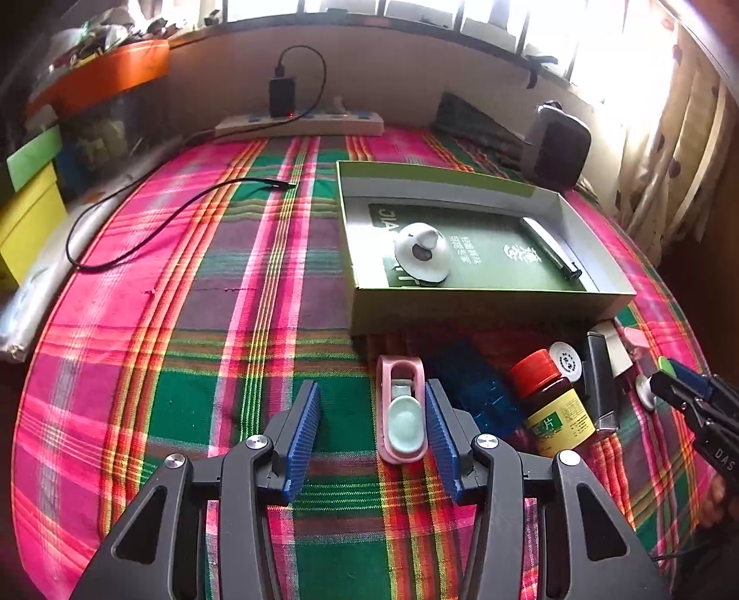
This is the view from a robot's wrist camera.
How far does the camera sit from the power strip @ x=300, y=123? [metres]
0.339 metres
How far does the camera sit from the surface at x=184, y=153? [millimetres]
305 millimetres
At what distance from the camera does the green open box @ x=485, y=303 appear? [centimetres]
13.8 centimetres
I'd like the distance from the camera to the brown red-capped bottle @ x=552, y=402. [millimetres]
106 millimetres
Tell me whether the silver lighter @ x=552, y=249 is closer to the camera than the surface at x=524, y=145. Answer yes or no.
Yes
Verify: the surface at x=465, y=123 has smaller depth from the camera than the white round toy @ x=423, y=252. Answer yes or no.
No
